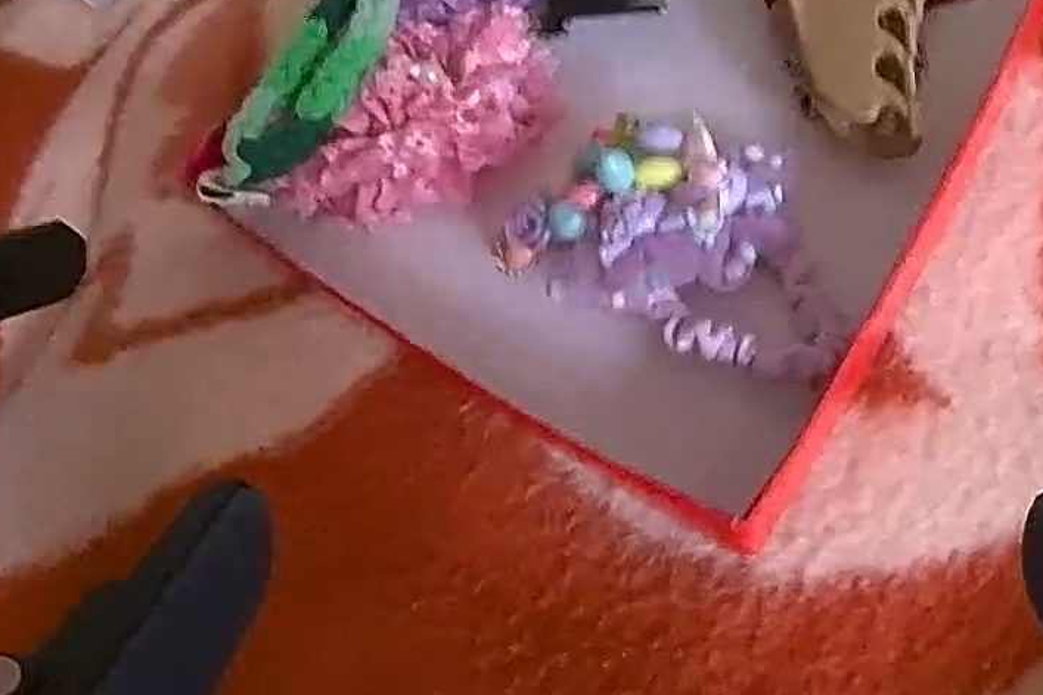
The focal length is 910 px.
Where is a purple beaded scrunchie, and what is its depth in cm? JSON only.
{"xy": [660, 219], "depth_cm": 20.9}
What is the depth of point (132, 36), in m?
0.381
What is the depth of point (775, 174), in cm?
23.2
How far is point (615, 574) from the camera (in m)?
0.193
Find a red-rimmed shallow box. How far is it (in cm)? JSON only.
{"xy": [708, 438], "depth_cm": 20.2}
